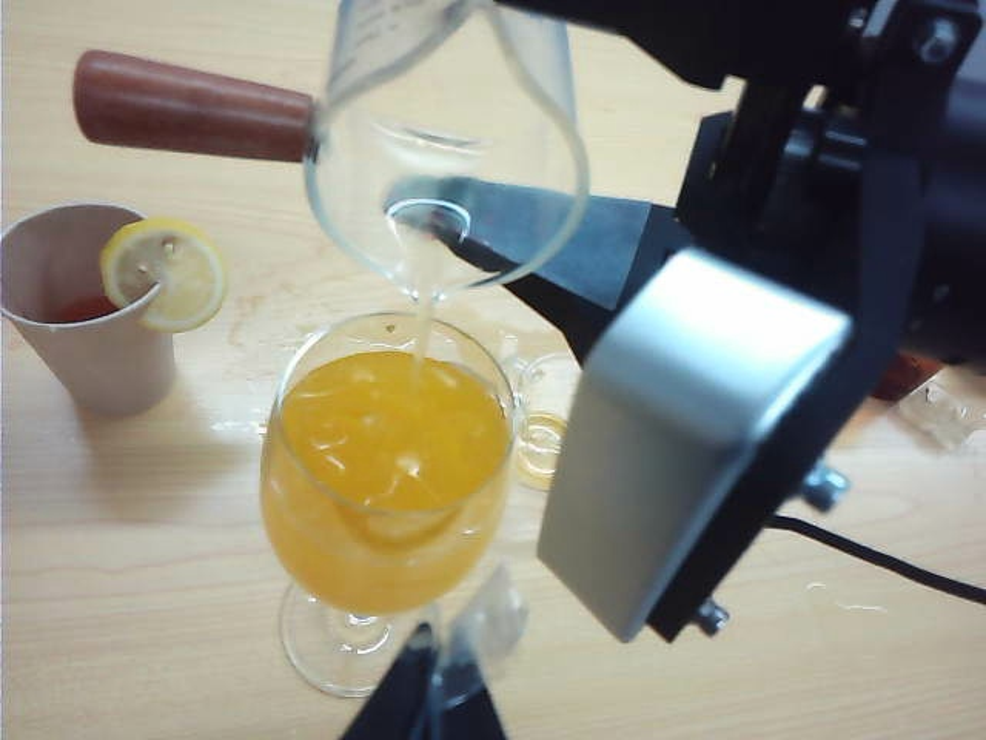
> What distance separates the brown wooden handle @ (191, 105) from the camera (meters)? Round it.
0.14 m
